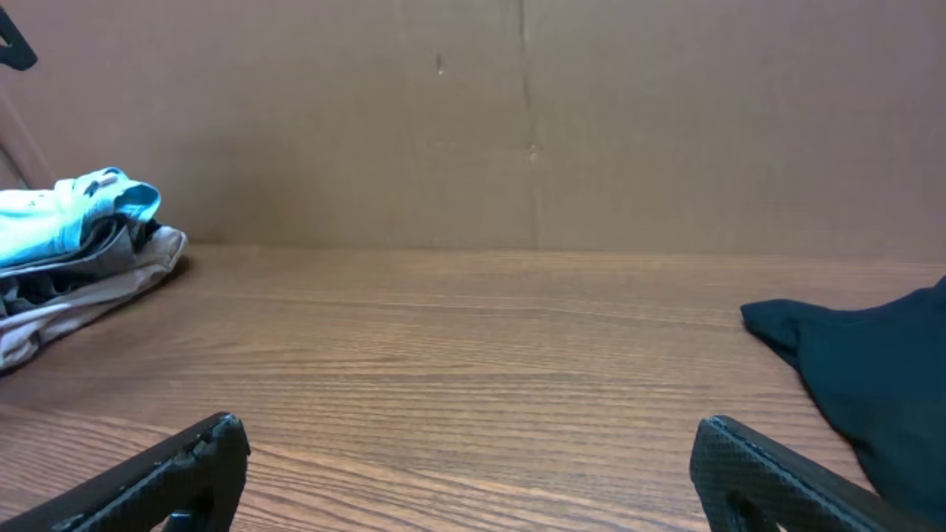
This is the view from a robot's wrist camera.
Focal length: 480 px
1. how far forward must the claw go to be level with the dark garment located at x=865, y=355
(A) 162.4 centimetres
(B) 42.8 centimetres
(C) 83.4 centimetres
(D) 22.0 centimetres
D
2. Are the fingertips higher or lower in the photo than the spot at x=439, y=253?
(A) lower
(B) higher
A
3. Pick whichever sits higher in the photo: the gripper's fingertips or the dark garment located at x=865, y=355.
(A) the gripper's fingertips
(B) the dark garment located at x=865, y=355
B
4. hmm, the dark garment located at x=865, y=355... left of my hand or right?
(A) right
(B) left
A
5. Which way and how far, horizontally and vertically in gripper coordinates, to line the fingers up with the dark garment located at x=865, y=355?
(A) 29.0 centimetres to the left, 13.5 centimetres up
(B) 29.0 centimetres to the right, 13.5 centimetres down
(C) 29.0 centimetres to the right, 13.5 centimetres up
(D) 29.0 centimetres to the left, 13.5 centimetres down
B
